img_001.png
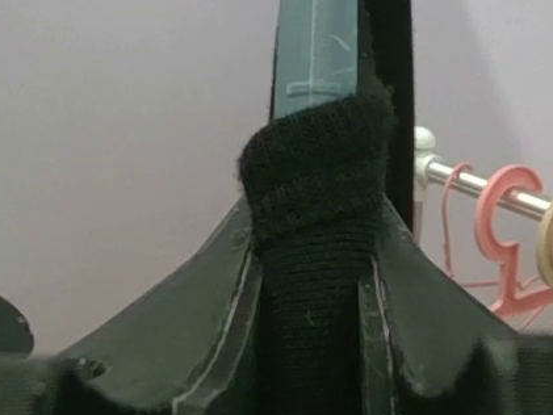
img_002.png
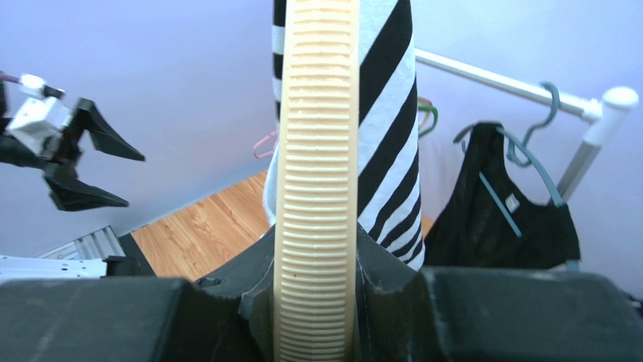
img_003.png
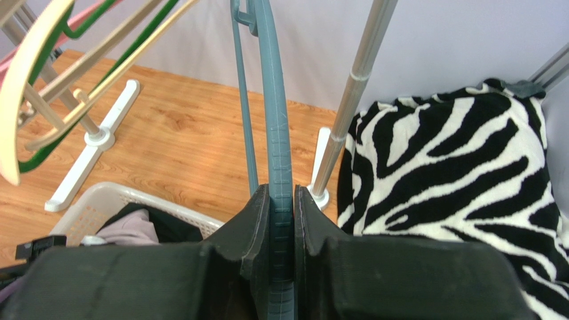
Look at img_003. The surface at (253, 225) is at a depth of 3.6 inches.
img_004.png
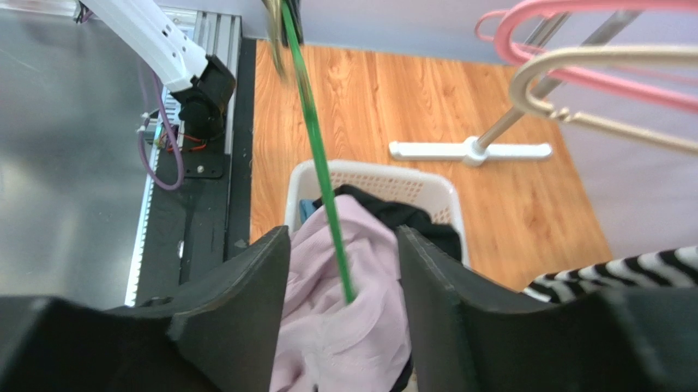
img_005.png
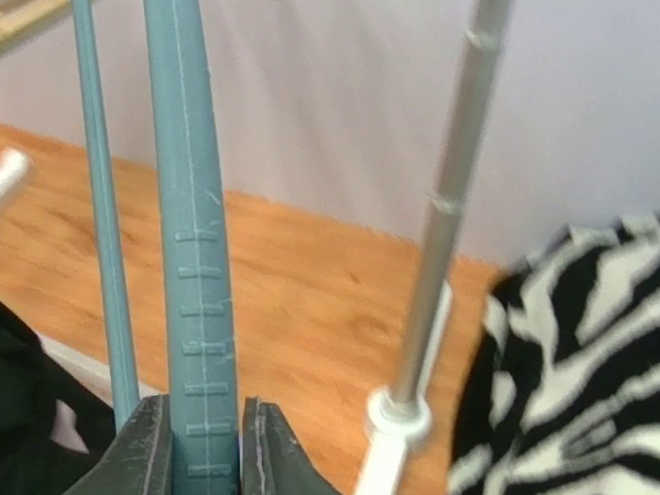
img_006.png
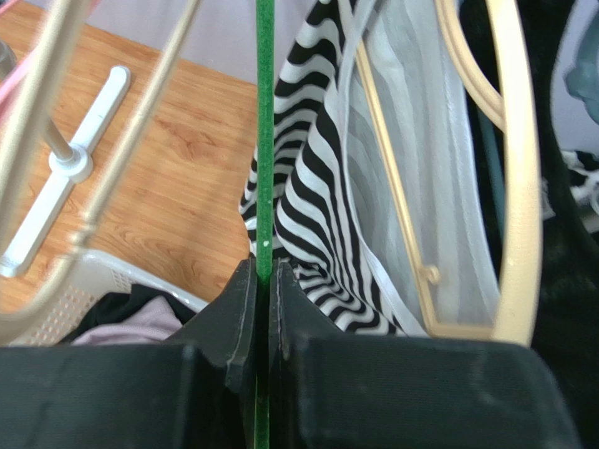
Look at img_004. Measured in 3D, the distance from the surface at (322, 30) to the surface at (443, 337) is 32.3 inches.
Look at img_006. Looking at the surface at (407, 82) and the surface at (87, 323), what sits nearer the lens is the surface at (407, 82).
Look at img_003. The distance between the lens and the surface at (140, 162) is 26.2 inches.
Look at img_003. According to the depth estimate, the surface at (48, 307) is 1.2 inches from the camera.
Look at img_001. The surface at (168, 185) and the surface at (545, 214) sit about 21.6 inches from each other.
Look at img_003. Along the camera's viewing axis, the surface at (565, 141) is 19.0 inches out.
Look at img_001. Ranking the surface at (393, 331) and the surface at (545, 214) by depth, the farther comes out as the surface at (545, 214).
